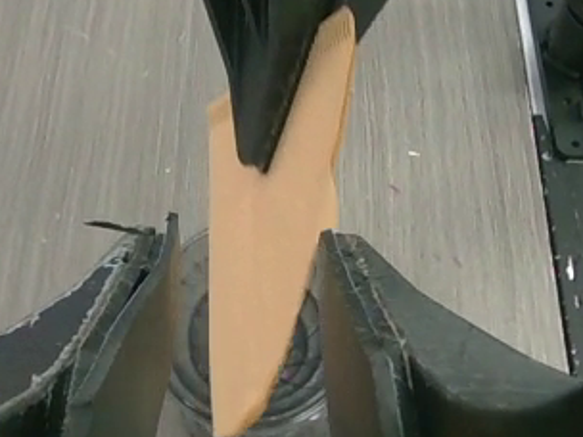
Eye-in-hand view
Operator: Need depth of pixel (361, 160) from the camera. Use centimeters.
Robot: 59.4
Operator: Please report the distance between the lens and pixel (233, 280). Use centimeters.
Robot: 23.5
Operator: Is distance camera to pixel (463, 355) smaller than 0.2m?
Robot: Yes.
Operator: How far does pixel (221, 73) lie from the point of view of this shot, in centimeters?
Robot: 62.9
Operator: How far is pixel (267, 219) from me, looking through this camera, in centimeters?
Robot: 21.9
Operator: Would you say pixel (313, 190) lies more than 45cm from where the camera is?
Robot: No.
